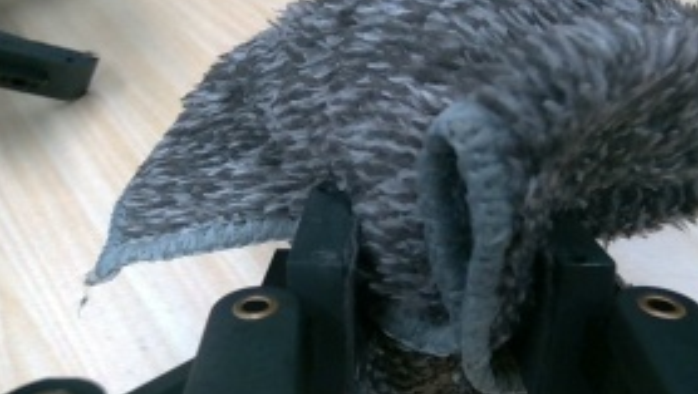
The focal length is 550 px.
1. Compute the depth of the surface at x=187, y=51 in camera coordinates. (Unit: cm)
25.5
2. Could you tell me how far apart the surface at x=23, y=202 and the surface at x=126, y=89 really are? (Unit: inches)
2.5
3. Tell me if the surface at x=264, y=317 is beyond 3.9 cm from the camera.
yes
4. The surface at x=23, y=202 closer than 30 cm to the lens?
yes
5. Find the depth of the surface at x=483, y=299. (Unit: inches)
2.9
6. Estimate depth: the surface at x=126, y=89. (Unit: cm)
25.0
